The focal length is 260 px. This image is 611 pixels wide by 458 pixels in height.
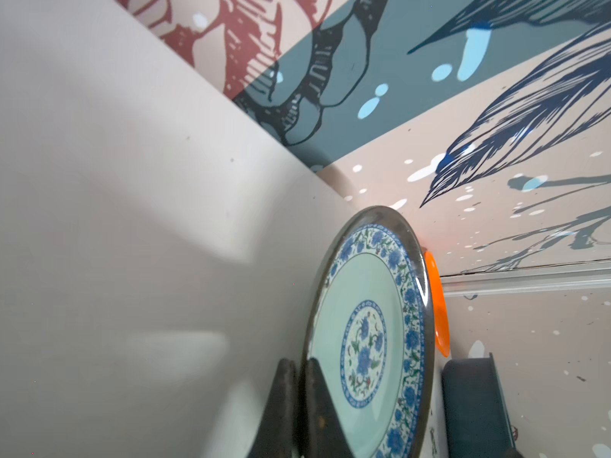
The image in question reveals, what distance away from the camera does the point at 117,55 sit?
0.08 metres

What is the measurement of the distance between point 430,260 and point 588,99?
295 mm

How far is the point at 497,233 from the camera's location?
1.272 ft

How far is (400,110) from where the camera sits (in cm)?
16.4

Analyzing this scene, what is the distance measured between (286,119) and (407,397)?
19.2cm

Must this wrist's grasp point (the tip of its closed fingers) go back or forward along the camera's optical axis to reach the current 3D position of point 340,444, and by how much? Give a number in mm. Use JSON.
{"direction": "back", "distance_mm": 34}

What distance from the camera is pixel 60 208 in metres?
0.06

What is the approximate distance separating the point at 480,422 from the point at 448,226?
24.6 cm

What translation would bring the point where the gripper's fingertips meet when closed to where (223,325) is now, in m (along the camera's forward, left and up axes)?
(0.001, 0.026, 0.015)

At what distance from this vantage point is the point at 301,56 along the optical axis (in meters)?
0.12

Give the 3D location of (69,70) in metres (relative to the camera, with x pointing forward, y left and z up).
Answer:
(0.067, 0.065, 0.041)

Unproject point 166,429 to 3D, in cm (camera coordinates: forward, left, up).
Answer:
(7.4, 4.0, -5.4)

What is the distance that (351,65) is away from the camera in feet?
0.44

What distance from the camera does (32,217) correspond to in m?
0.06

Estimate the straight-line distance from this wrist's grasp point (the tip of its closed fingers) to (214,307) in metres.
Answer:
0.04

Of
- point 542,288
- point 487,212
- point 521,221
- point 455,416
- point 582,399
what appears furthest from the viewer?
point 542,288

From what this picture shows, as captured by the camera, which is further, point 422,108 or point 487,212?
point 487,212

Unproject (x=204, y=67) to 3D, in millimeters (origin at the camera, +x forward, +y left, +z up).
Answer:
(122, 49, 74)

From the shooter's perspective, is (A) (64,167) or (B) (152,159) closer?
(A) (64,167)

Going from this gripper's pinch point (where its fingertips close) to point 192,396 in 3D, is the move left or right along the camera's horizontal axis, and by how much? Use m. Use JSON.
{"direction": "left", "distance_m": 0.032}

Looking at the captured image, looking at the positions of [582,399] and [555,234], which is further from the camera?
[582,399]

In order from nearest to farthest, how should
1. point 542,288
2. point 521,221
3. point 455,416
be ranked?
1. point 521,221
2. point 455,416
3. point 542,288

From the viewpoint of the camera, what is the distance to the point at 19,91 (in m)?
0.06

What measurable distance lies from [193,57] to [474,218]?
1.147 feet

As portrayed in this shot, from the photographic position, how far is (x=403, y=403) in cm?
18.1

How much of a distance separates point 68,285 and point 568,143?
311 mm

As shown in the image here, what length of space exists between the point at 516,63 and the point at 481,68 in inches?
0.70
